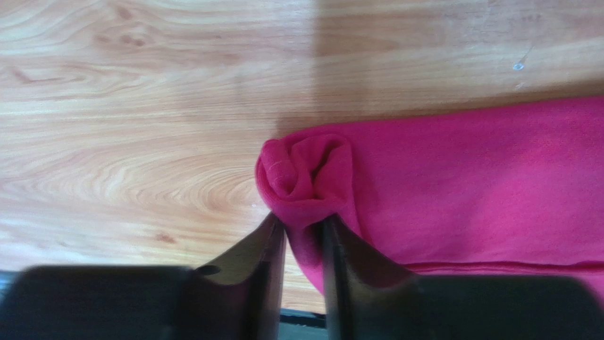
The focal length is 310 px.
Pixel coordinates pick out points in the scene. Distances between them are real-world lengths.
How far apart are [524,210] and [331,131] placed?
9.9 cm

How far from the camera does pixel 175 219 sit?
22.1 centimetres

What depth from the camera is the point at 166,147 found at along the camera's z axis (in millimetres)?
167

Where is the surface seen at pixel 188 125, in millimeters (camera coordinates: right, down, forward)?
(-59, -24, 152)

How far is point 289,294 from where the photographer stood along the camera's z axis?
0.279 meters

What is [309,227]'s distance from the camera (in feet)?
0.427

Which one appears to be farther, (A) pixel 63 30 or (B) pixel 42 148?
(B) pixel 42 148

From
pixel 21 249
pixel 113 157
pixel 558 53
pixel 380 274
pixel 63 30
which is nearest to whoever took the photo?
pixel 380 274

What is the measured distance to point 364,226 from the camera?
17.2cm

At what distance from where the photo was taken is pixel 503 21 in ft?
0.311

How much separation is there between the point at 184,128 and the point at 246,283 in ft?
0.375

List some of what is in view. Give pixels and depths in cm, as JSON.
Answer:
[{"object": "small roll", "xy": [305, 170], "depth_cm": 12.7}]

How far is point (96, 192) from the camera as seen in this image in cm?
21.5

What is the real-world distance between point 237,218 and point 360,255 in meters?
0.133

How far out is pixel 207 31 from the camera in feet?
0.380

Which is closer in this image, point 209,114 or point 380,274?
point 380,274

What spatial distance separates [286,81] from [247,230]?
0.401ft

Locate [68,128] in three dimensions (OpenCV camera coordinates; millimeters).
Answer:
(-135, -25, 172)
